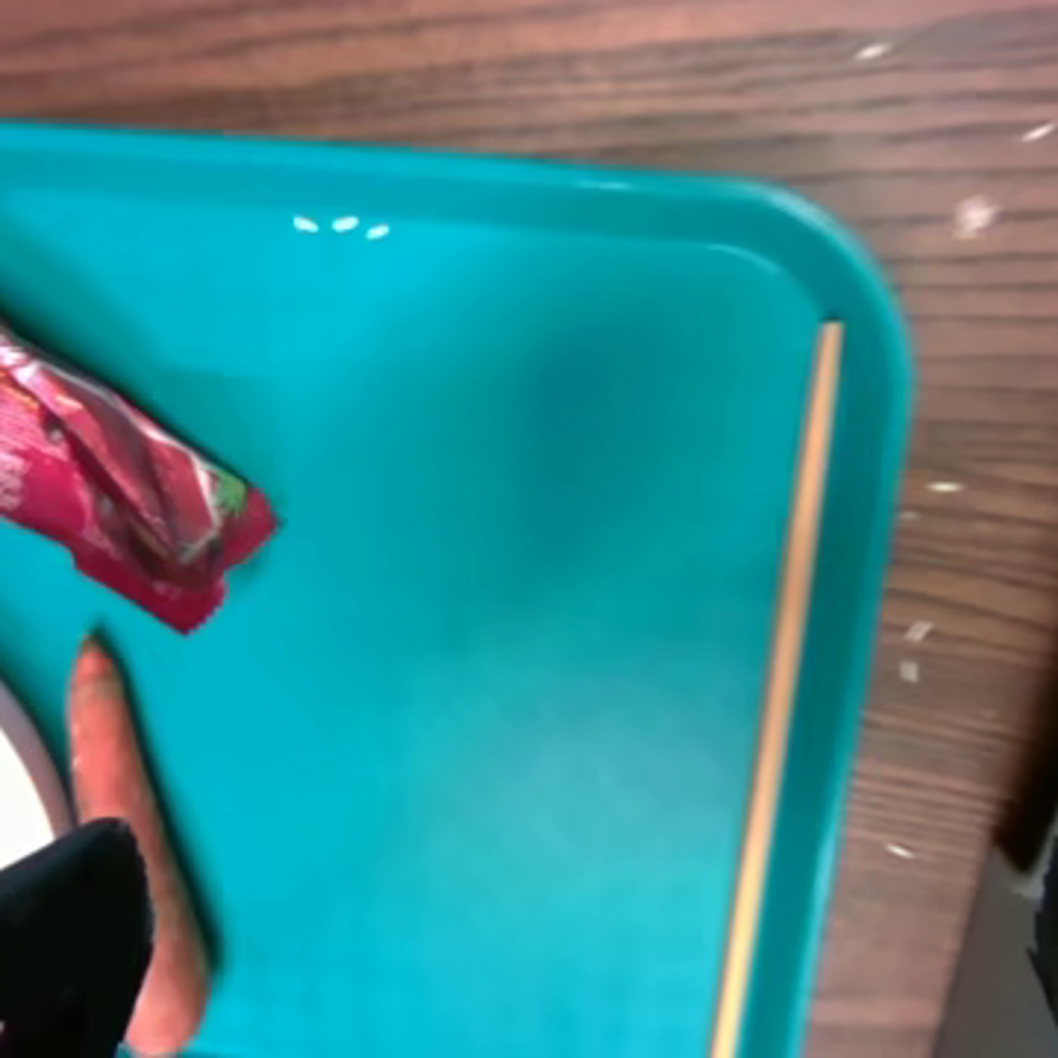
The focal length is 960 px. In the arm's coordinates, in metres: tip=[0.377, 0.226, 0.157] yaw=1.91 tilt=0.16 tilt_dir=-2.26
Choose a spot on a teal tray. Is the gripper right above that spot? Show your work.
Teal tray: at (477, 348)
Going straight down, the gripper lands at: (647, 486)
Error right in the image ≈ -0.044 m
Error up in the image ≈ 0.035 m
Image right, in the arm's axes = (cos(yaw), sin(yaw)) = (cos(1.91), sin(1.91)) = (-0.333, 0.943)
Image up, in the arm's axes = (-sin(yaw), cos(yaw)) = (-0.943, -0.333)
Move = error right · image right + error up · image up = -0.044 · (-0.333, 0.943) + 0.035 · (-0.943, -0.333) = (-0.018, -0.053) m
New position = tip + move = (0.377, 0.226) + (-0.018, -0.053) = (0.359, 0.173) m
Distance to move = √((-0.018)² + (-0.053)²) = 0.056 m
Lined up (within 0.02 m)? 0.056 ≥ 0.02, so no
